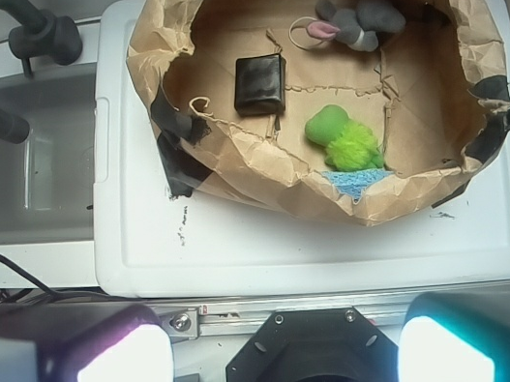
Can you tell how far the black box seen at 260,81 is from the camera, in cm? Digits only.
27.2
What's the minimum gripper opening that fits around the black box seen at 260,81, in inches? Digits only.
1.7
